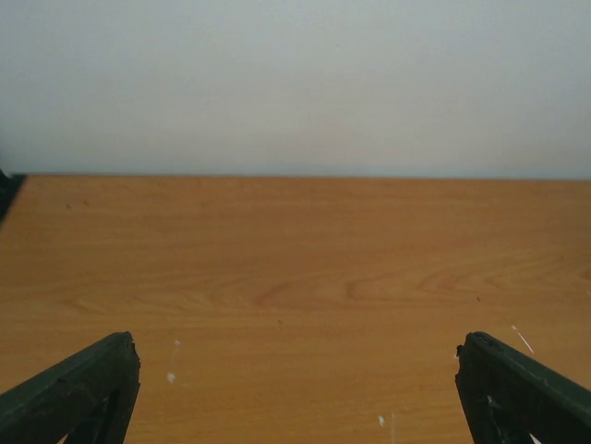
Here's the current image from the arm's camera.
From the lens, the spot at (433, 202) is about fifty-five centimetres away.
From the viewpoint of this photo, the spot at (84, 285) is forty centimetres away.
The depth of the spot at (402, 393) is thirty-six centimetres.
The spot at (84, 285) and the spot at (433, 202) are forty-eight centimetres apart.
The spot at (492, 306) appears at a camera distance of forty-four centimetres.
The Euclidean distance from the spot at (27, 185) to the spot at (492, 306) measures sixty-two centimetres.
Looking through the camera, the spot at (378, 271) is about forty-six centimetres away.
The camera depth at the spot at (66, 191) is forty-eight centimetres.
